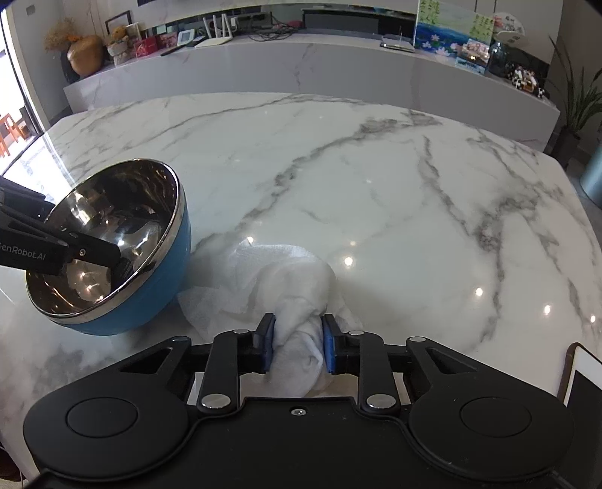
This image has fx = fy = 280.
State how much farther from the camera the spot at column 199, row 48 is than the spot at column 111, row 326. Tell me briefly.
Around 100.2 centimeters, I think.
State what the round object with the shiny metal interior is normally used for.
It is a bowl, normally used for holding or serving food.
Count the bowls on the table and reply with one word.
One
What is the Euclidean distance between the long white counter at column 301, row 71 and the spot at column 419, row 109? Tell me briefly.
Estimated: 58.8 centimeters.
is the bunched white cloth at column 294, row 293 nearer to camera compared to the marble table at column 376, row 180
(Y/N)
Y
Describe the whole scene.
A black gripper holds a bunched white cloth or tissue over a glossy white marble-patterned table, while another black gripper at the left reaches into a blue bowl with a shiny metal interior. A dark-screened device with a white edge lies at the right. In the background, a long pale counter holds a white router, vases and other small items.
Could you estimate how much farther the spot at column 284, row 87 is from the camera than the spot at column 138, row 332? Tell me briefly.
The spot at column 284, row 87 sits 106.1 centimeters further back.
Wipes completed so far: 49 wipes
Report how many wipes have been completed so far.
49 wipes
